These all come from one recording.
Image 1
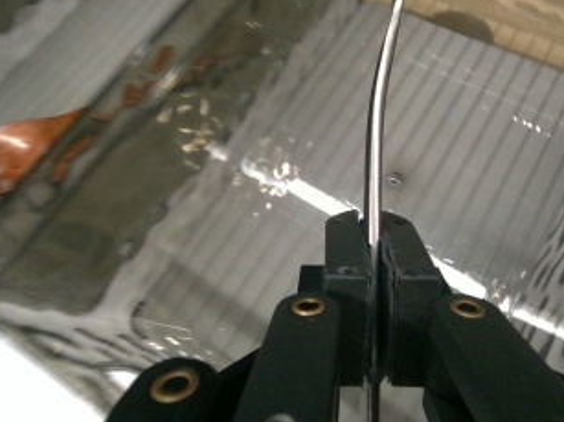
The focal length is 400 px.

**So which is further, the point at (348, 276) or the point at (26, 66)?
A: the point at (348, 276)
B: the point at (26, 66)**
B

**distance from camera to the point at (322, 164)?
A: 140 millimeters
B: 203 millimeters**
B

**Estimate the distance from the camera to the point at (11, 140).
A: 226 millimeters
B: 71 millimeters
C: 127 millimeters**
A

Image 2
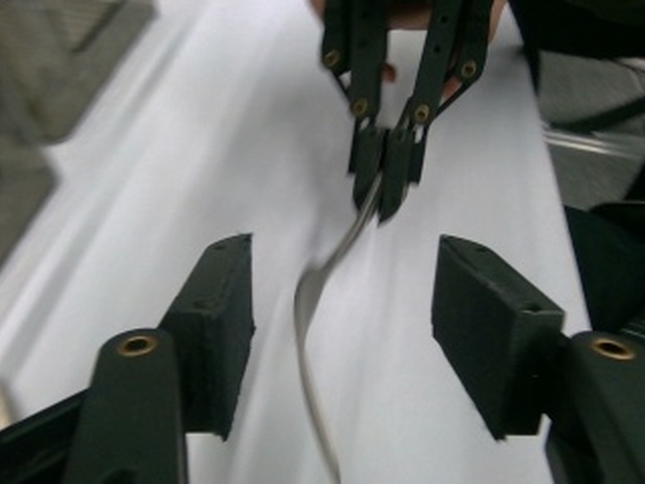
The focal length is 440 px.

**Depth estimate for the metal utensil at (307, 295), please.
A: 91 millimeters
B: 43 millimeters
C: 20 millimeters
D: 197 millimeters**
D

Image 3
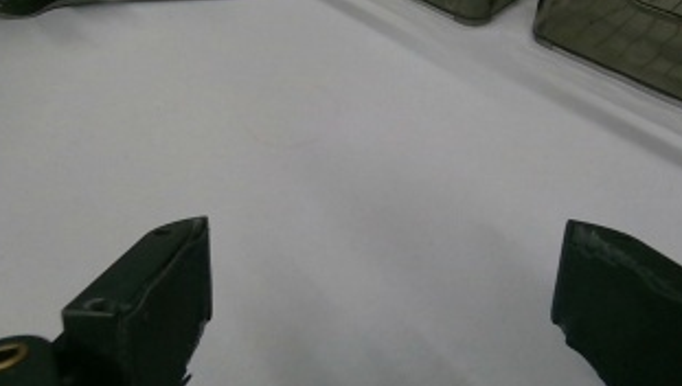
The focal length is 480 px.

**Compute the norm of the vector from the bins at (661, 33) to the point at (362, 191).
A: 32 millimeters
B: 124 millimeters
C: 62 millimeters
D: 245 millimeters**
B

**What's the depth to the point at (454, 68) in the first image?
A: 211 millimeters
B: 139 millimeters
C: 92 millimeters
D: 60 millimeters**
A

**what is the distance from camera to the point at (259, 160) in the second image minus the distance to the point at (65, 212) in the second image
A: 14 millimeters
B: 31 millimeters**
B

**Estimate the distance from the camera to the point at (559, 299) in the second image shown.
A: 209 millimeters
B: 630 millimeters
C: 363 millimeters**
A

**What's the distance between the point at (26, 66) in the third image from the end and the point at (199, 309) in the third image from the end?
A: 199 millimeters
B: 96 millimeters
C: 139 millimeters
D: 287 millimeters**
A

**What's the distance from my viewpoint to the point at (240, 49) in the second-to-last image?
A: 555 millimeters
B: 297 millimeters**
B

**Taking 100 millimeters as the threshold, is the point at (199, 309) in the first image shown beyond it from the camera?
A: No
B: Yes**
B

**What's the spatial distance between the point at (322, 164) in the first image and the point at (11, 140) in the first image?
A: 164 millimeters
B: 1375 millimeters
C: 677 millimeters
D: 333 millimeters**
A

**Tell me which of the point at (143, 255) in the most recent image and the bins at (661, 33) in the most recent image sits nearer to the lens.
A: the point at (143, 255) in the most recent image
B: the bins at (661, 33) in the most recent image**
A

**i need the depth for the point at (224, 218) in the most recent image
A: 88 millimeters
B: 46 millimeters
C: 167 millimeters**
C

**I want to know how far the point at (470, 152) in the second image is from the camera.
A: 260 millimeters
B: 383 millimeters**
A

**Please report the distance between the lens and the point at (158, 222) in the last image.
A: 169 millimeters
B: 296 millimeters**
A

